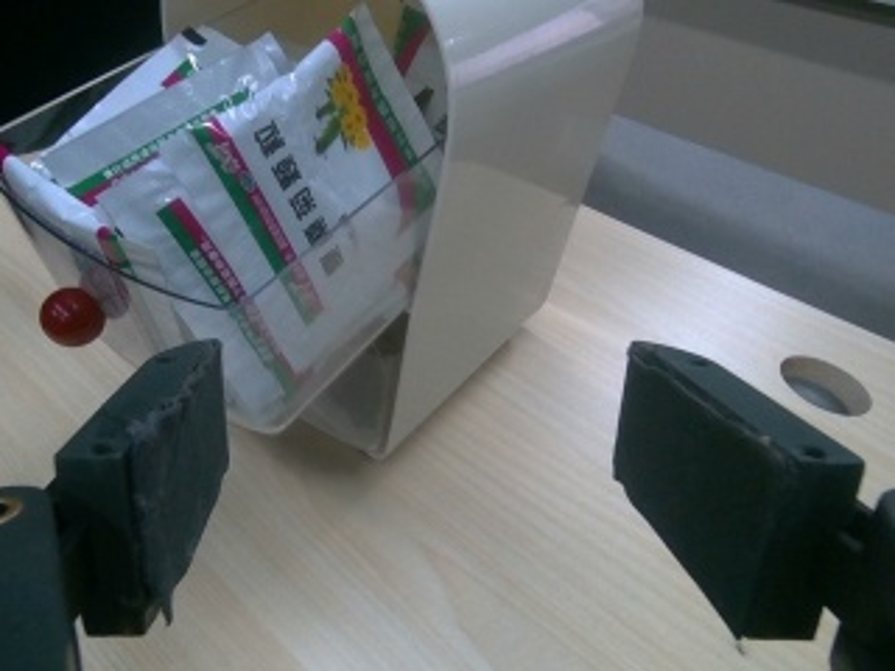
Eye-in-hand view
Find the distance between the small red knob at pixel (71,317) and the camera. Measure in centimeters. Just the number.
16.9
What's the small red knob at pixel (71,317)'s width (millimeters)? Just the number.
17
